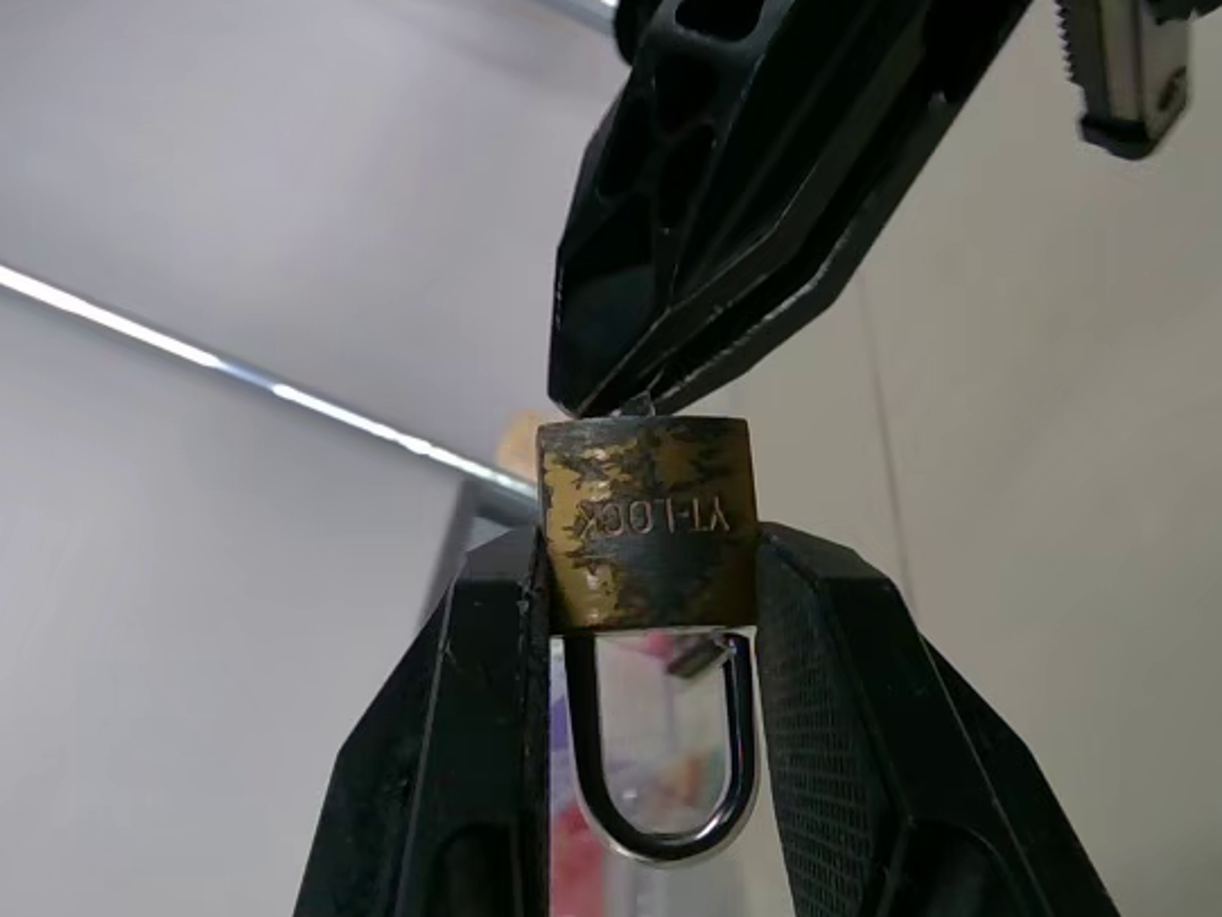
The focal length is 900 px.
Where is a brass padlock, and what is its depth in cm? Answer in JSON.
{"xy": [651, 531], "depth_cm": 9.8}
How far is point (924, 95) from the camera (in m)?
0.09
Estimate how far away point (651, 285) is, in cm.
10.2
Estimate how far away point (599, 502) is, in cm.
9.9
